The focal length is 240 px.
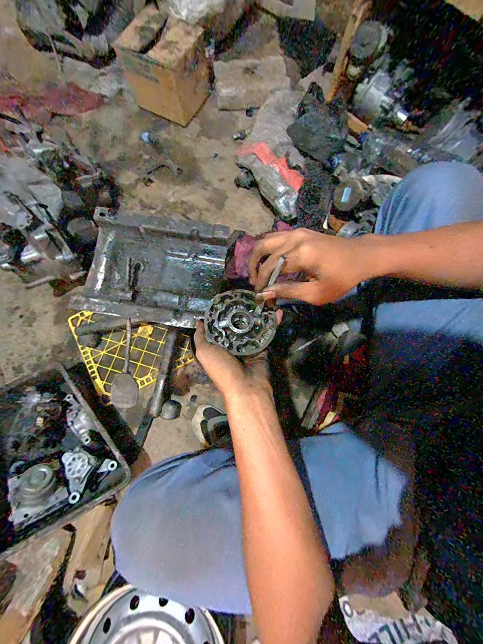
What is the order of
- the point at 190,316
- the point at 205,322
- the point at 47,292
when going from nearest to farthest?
1. the point at 205,322
2. the point at 190,316
3. the point at 47,292

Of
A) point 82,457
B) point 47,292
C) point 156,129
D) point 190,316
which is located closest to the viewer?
point 190,316

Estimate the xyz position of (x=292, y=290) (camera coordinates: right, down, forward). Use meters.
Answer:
(0.056, -0.034, 0.261)

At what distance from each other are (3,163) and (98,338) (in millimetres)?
522

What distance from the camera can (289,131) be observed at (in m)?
0.769

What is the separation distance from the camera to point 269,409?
0.274 meters

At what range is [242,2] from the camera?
2.612ft

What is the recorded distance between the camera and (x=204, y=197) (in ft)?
2.881

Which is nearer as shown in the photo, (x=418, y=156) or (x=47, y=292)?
(x=418, y=156)

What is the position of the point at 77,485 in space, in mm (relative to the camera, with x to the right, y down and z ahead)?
(-401, 399, 578)

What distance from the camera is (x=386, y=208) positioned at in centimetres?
70.7

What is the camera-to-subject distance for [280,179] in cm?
72.6

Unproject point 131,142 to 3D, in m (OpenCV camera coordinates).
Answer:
(-0.414, -0.671, 0.886)

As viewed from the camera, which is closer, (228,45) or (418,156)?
(418,156)

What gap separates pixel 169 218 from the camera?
859 millimetres

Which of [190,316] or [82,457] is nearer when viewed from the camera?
[190,316]

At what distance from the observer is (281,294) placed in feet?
0.865

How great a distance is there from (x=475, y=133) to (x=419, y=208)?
185 mm

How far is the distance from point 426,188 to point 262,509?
0.842 metres

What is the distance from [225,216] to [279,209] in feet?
0.697

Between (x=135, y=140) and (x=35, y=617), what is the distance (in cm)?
139.1

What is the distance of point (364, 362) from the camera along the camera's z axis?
0.508m

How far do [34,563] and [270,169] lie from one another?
1213 millimetres
